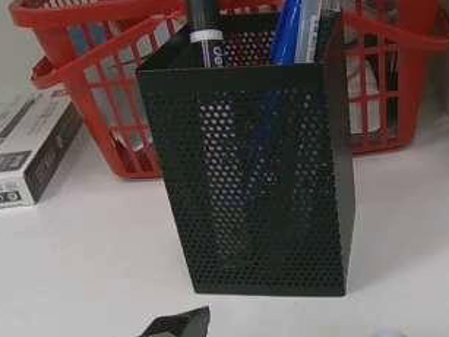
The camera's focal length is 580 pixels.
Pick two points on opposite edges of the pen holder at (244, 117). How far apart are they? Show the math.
Actual size ≈ 12.9 cm
Edges: (237, 15), (257, 294)
Size in pixels = √((257 - 237)² + (294 - 15)²) = 280 px
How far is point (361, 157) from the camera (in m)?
0.360
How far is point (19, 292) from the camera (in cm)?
28.4
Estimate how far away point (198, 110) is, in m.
0.217
